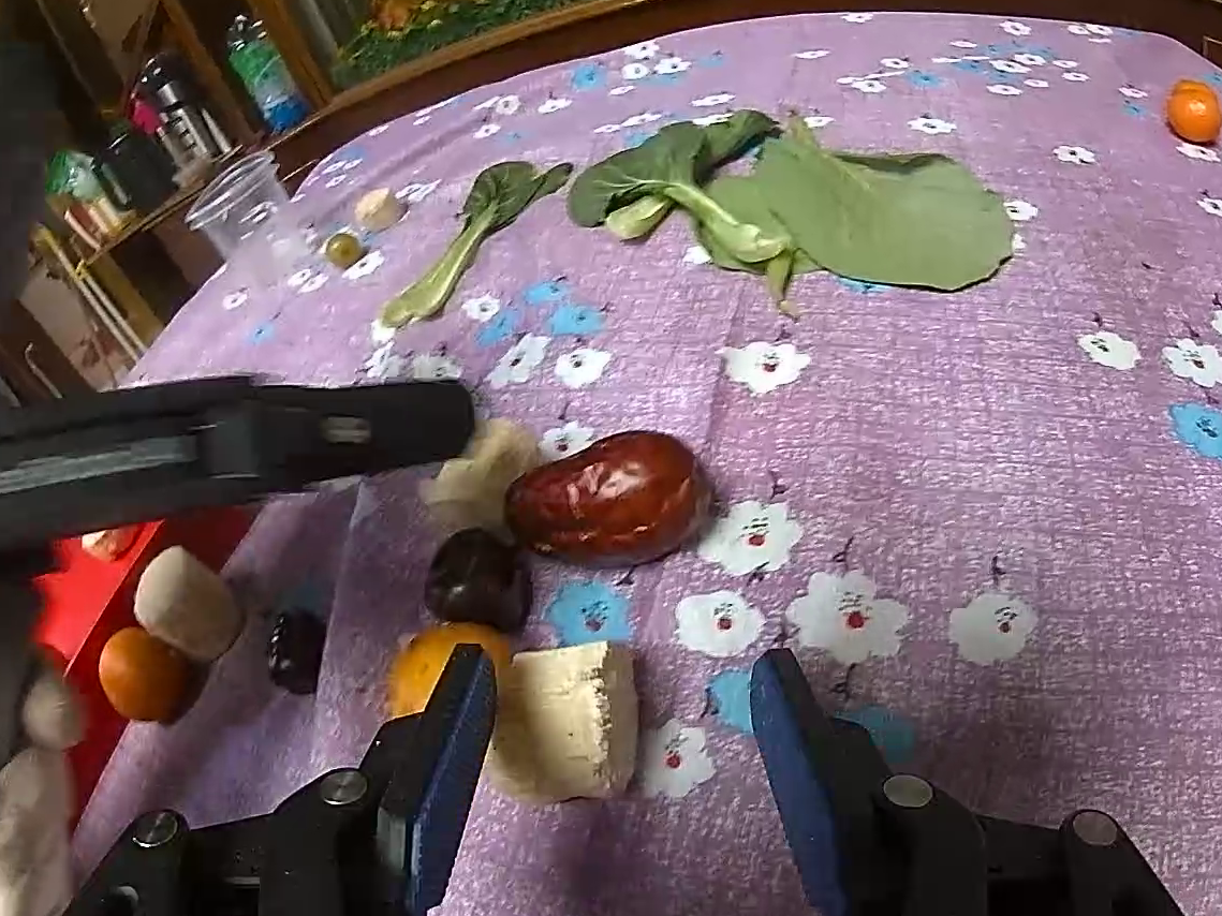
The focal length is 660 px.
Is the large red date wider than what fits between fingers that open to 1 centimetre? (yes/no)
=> Yes
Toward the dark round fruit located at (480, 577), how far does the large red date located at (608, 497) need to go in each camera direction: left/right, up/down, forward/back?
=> Left by 3.1 centimetres / down by 2.0 centimetres / forward by 0.4 centimetres
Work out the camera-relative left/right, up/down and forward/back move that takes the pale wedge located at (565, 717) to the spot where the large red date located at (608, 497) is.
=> Right by 0.8 centimetres / up by 4.1 centimetres / forward by 3.4 centimetres
